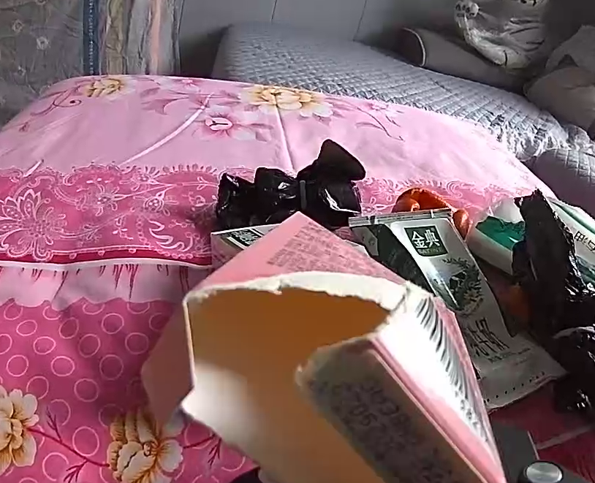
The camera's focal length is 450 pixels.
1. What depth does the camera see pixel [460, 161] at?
Pixel [460, 161] sits about 524 mm away.
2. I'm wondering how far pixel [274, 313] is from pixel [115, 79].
I'd say 652 mm.
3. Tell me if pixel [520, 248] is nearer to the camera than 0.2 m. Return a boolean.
false
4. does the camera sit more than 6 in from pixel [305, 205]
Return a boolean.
true
